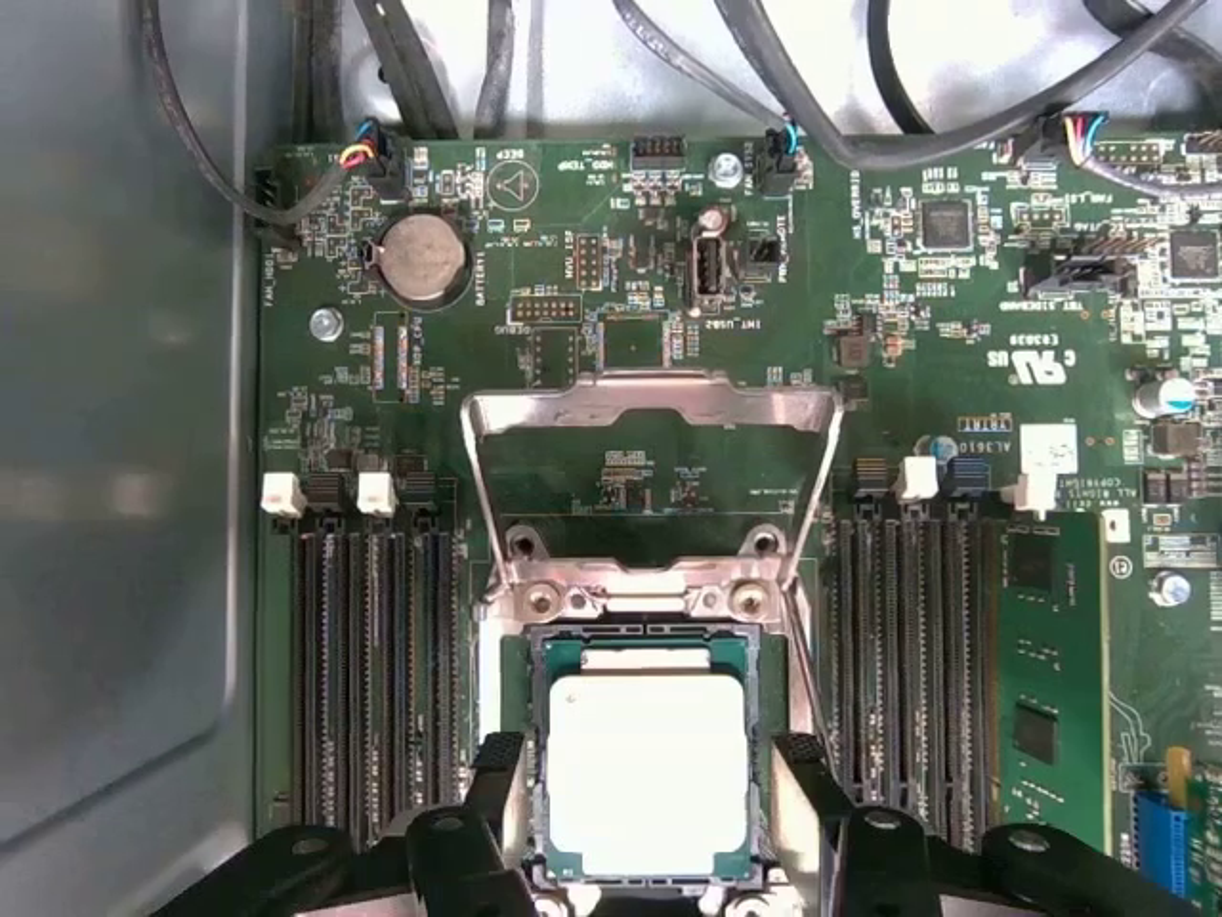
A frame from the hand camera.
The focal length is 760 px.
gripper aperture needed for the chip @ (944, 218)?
0.012m
